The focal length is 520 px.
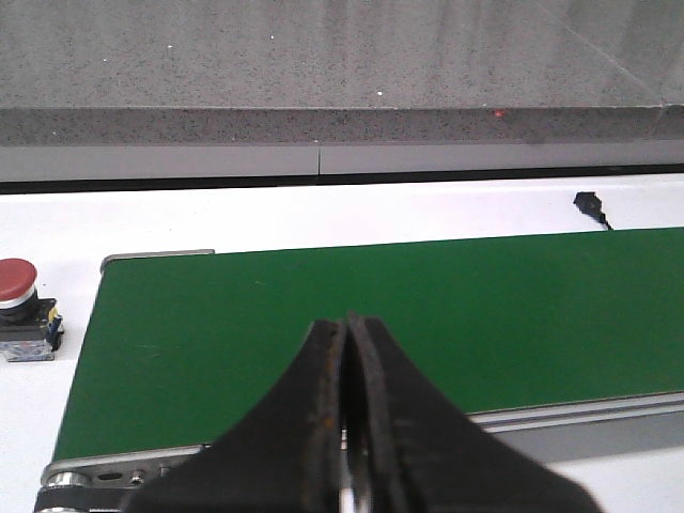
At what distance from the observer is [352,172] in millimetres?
598

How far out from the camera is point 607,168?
2.113 feet

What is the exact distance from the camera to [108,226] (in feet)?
1.684

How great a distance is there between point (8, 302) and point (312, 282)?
20.3 centimetres

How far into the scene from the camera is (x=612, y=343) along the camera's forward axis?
13.75 inches

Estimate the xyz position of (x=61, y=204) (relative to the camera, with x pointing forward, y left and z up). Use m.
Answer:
(0.535, 0.285, 0.029)

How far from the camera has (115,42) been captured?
2.034 feet

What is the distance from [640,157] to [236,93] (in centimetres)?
48.3

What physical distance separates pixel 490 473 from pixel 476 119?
21.05 inches

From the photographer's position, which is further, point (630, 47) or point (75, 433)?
point (630, 47)

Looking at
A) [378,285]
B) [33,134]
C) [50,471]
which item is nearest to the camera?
[50,471]

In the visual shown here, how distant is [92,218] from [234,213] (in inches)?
5.38

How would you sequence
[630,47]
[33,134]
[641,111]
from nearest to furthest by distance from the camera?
[33,134], [641,111], [630,47]

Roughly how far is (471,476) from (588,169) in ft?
2.144

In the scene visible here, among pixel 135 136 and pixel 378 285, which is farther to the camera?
pixel 135 136

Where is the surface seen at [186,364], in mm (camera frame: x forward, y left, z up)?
(318, 95, -80)

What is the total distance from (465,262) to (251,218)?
233 mm

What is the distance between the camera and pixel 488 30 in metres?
0.742

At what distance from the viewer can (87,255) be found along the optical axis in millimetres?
481

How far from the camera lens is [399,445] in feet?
0.221

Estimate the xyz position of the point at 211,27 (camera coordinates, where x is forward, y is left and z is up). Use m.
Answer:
(0.682, 0.170, 0.266)

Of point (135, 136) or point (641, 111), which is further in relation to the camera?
point (641, 111)

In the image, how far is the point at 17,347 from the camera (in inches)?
15.01
